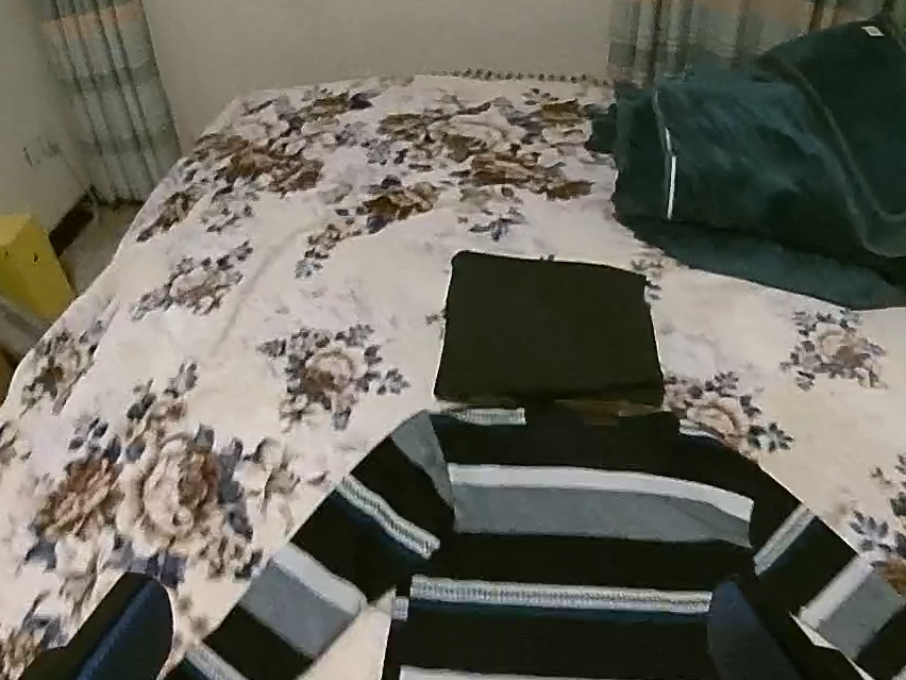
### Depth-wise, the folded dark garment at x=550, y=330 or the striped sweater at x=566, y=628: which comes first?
That's the striped sweater.

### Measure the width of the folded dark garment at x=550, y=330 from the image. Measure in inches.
Something like 11.7 in.

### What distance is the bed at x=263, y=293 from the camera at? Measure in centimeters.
107.4 cm.

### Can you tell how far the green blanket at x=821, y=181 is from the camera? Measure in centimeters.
Roughly 96.9 cm.

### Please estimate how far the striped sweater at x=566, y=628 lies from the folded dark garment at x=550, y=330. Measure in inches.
They're about 15.9 in apart.

